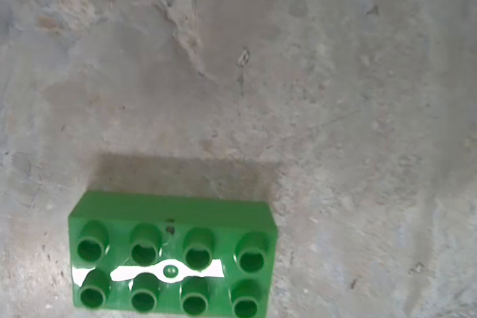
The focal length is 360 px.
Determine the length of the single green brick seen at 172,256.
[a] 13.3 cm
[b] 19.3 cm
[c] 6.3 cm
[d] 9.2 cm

[c]

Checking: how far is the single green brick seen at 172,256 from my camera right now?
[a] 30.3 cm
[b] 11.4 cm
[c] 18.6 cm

[b]

